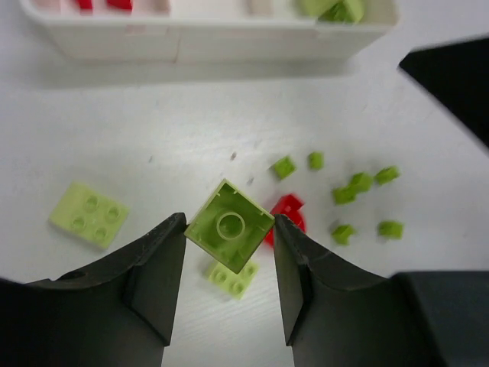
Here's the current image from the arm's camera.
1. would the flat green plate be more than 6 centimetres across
no
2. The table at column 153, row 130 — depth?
25.6 centimetres
